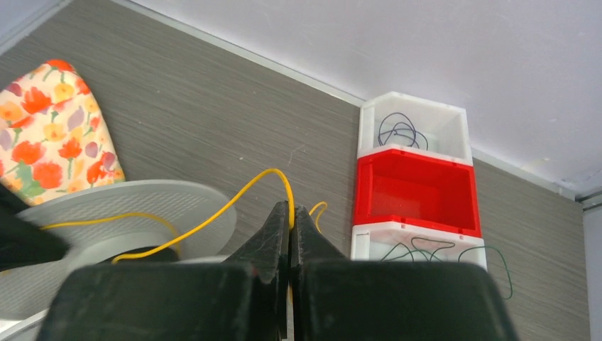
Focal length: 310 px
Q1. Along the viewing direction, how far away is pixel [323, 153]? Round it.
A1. 0.56 metres.

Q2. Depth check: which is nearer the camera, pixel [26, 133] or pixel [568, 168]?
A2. Pixel [26, 133].

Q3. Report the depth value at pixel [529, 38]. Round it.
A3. 0.43 metres.

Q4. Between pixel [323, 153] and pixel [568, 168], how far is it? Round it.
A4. 0.48 metres.

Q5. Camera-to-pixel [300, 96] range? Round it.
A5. 0.61 metres.

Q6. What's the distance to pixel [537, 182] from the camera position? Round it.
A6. 0.62 metres.

